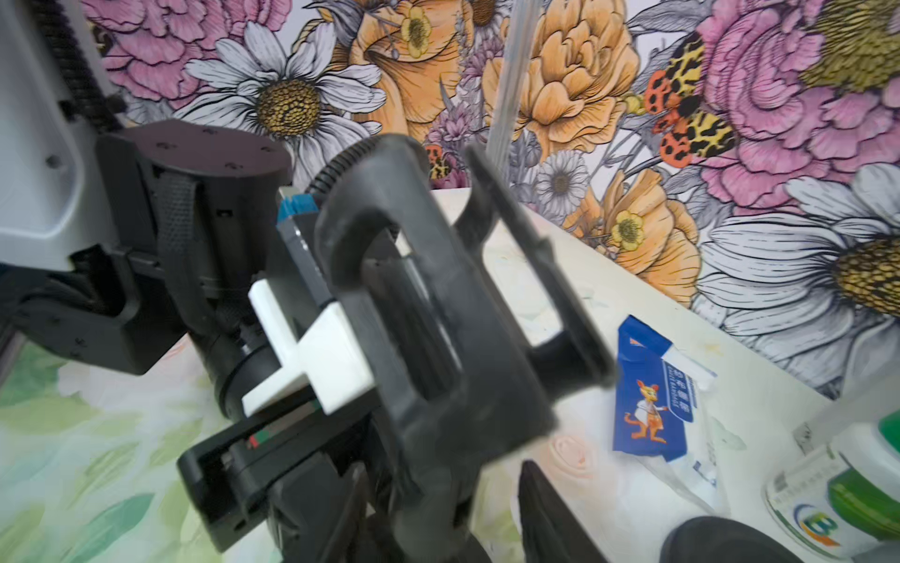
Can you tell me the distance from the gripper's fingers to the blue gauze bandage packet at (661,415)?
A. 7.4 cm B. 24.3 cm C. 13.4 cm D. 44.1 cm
B

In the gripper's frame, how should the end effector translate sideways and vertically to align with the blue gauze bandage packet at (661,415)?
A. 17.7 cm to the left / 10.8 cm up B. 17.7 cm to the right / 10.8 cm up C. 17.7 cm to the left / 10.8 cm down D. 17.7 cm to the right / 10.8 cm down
D

